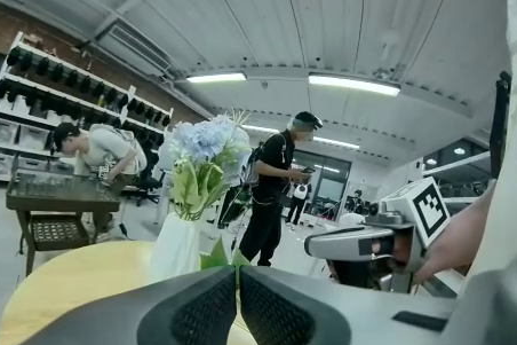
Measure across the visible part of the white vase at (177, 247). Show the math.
Actual span ≈ 6.1 cm
Opposite edges: (153, 247), (198, 247)
Span in pixels = 198 - 153 = 45 px
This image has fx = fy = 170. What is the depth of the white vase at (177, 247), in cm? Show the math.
Depth = focal length · actual span / span in pixels = 170 · 6.1 / 45 = 23.0 cm
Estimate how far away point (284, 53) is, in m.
2.150
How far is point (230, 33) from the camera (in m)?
2.031
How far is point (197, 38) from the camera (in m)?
2.250
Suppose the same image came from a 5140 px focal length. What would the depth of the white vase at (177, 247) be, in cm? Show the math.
Depth = focal length · actual span / span in pixels = 5140 · 6.1 / 45 = 696.8 cm
